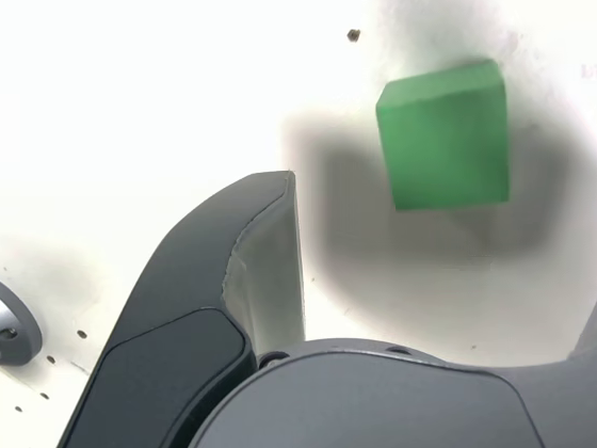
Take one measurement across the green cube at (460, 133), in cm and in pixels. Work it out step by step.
Physical span ≈ 3.9 cm
Opposite edges: (381, 142), (508, 128)
Span in the image = sqrt((508 - 381)^2 + (142 - 128)^2) = 128 px
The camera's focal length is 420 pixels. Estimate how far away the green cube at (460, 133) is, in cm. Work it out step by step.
Distance = focal length * physical span / span in the image = 420 * 3.9 / 128 = 12.8 cm
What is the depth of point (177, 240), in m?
0.09
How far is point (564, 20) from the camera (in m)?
0.14
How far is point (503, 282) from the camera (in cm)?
20.0
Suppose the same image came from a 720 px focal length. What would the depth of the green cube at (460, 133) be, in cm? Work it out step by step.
Distance = focal length * physical span / span in the image = 720 * 3.9 / 128 = 21.9 cm
